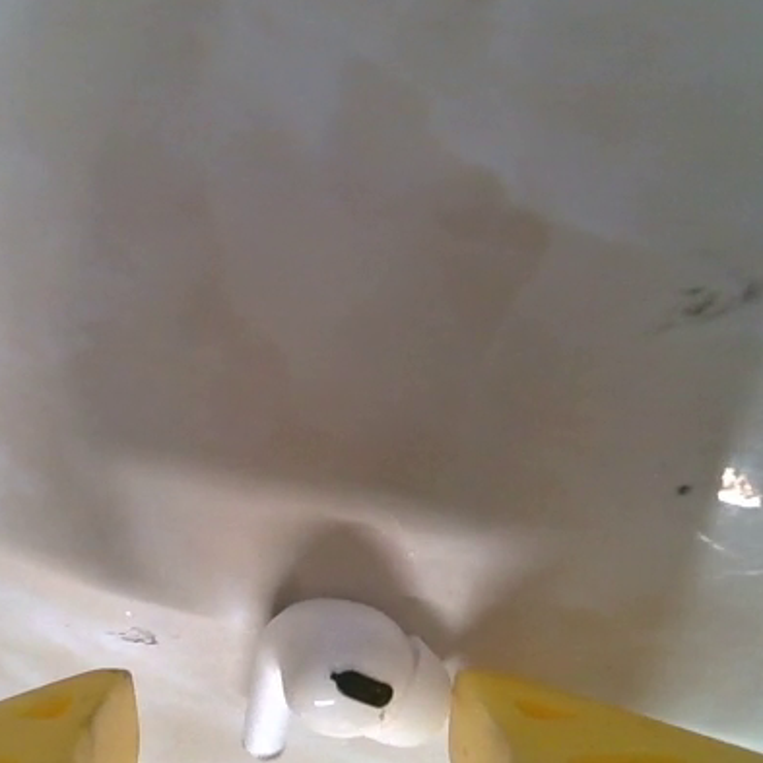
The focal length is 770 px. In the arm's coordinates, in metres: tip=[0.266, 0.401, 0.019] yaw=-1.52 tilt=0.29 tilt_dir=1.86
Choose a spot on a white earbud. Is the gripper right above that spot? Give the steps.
White earbud: pixel (348, 682)
Going straight down, the gripper lands at: (294, 706)
Offset right in the image: about 0.006 m
Offset up in the image: about 0.007 m
Image right, in the arm's axes = (cos(yaw), sin(yaw)) = (cos(-1.52), sin(-1.52)) = (0.051, -0.999)
Image up, in the arm's axes = (-sin(yaw), cos(yaw)) = (0.999, 0.051)
Move = offset right * image right + offset up * image up = 0.006 * (0.051, -0.999) + 0.007 * (0.999, 0.051) = (0.007, -0.006) m
New position = tip + move = (0.266, 0.401) + (0.007, -0.006) = (0.273, 0.395) m
Length of the move = sqrt(0.007^2 + (-0.006)^2) = 0.009 m
Lined up (within 0.02 m)? 0.009 < 0.02, so yes
